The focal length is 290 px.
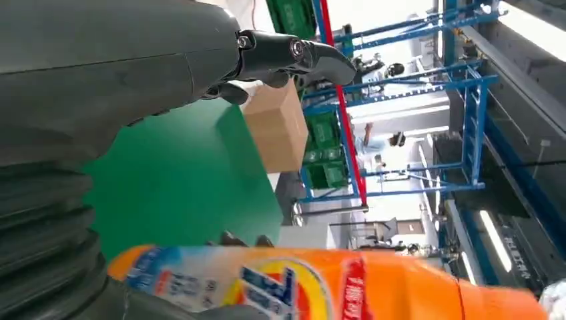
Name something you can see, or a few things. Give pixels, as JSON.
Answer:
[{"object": "held bottle", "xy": [320, 284]}]

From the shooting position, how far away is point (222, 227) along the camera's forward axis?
0.58 metres

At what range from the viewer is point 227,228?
0.60 m

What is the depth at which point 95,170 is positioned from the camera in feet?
1.09
